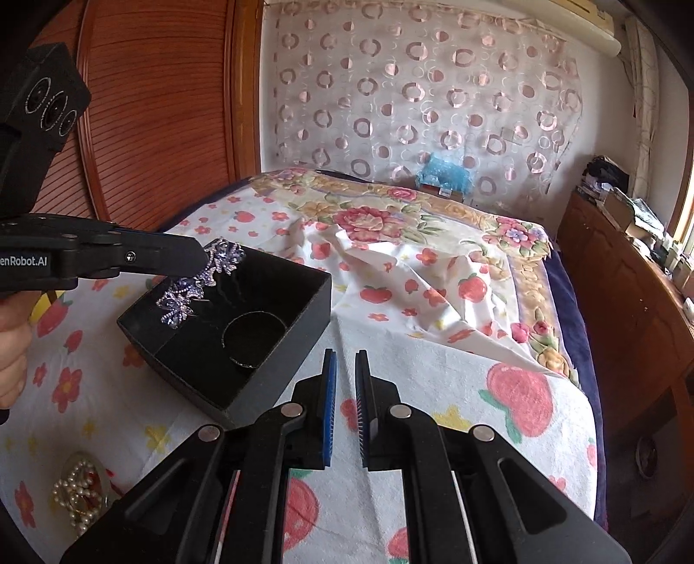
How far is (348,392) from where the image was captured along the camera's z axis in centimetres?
19.0

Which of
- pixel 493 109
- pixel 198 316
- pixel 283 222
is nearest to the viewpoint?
pixel 198 316

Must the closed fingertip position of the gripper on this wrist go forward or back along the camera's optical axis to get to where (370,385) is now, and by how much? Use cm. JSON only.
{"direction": "back", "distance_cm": 3.5}

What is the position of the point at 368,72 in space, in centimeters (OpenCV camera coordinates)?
(15.6, -151.7, 136.8)

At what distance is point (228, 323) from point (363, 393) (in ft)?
0.56

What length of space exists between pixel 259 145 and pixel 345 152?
77.0 cm

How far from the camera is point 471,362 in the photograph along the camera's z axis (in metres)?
0.21

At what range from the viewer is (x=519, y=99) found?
1109 mm

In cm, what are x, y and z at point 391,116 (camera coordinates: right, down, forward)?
(31.1, -122.4, 154.5)

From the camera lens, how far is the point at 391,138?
1.65m

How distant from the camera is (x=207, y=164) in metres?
0.97

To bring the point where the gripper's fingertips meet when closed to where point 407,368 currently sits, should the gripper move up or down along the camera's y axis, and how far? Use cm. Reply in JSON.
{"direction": "down", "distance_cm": 2.5}

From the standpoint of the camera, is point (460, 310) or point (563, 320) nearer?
point (460, 310)

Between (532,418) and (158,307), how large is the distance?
0.33 meters

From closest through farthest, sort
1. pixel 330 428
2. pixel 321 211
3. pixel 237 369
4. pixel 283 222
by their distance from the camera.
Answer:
pixel 330 428 → pixel 237 369 → pixel 283 222 → pixel 321 211

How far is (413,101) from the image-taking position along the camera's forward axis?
1427mm

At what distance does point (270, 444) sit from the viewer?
0.204 feet

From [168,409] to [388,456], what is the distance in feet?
0.60

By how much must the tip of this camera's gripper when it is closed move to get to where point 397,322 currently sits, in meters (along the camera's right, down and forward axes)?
(0.106, 0.026, 0.421)

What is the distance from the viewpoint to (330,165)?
1.94m

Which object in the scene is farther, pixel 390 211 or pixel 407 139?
pixel 407 139

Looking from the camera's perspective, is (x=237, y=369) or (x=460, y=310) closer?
(x=237, y=369)

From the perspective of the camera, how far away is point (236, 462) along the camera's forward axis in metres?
0.06

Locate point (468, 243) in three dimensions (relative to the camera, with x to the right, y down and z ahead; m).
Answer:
(0.462, -0.188, 0.924)

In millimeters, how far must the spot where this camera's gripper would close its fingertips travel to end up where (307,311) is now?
59

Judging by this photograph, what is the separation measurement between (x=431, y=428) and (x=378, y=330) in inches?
6.60

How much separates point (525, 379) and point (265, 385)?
8.68 inches
